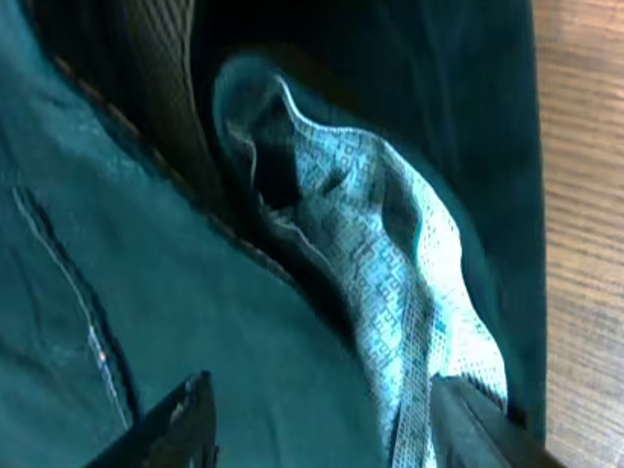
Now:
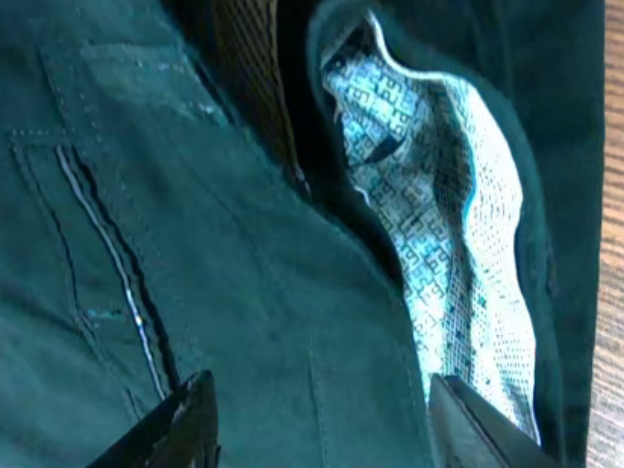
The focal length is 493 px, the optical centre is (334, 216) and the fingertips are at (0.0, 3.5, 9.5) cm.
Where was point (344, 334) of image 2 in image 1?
[296, 373]
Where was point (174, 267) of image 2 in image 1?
[131, 304]
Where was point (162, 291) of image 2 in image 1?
[123, 327]
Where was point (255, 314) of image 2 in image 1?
[214, 350]
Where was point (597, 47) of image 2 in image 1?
[529, 85]
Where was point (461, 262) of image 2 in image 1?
[416, 289]
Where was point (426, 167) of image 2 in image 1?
[374, 196]
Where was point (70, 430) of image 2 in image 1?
[38, 465]
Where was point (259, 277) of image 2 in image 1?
[215, 315]
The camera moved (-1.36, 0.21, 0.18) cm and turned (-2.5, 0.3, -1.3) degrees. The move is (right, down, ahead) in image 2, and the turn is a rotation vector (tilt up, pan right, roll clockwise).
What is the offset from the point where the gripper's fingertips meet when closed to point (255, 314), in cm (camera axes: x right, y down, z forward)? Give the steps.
Match in image 1: (214, 350)
Lens distortion: small
Without the rotation = (214, 350) rotated by (2.5, -0.3, 1.3) degrees = (210, 325)
Shift in x = 210 - 255 = -45 px
Pixels from centre = 210 - 334 = -124 px
Depth = (focal length * move right - pixels from centre * move ahead) / shift = (493 * (-1.36) - (-124) * 0.18) / (-45) = (-670.48 - (-22.32)) / (-45) = -648.16 / (-45) = 14.4 cm
Right of the camera = (x - centre x) * depth / focal length = (255 - 334) * 14.4 / 493 = -2.3 cm
Down from the camera = (y - centre y) * depth / focal length = (314 - 216) * 14.4 / 493 = 2.9 cm
Offset = (right, down, depth) - fingertips = (-2.3, 2.9, 14.4) - (0.0, 3.5, 9.5) = (-2.3, -0.6, 4.9) cm
If I closed now, would that point be between the fingertips? no
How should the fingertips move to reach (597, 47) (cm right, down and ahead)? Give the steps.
Match in image 1: (529, 85)
Lens distortion: small
Without the rotation = (529, 85) rotated by (2.5, -0.3, 1.3) degrees = (532, 66)
Shift in x = 532 - 597 = -65 px
Pixels from centre = 532 - 334 = 198 px
Depth = (focal length * move right - pixels from centre * move ahead) / shift = (493 * (-1.36) - 198 * 0.18) / (-65) = (-670.48 - 35.64) / (-65) = -706.12 / (-65) = 10.9 cm
Right of the camera = (x - centre x) * depth / focal length = (597 - 334) * 10.9 / 493 = 5.8 cm
Down from the camera = (y - centre y) * depth / focal length = (47 - 216) * 10.9 / 493 = -3.7 cm
Offset = (right, down, depth) - fingertips = (5.8, -3.7, 10.9) - (0.0, 3.5, 9.5) = (5.8, -7.2, 1.4) cm
If I closed now, would that point be between the fingertips? no
